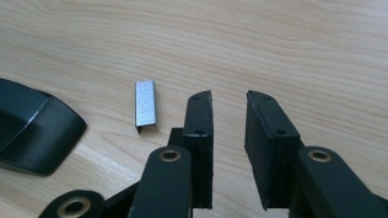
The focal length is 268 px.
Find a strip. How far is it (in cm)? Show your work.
Position in the image: (145, 103)
Edges: (135, 105), (155, 105)
Apparent size = 155 − 135 = 20 px
True size ≈ 1.2 cm
Depth = focal length × true size / apparent size = 268 × 1.2 / 20 = 16.1 cm
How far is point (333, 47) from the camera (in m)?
0.208
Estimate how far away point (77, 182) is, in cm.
14.7
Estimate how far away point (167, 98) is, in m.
0.181
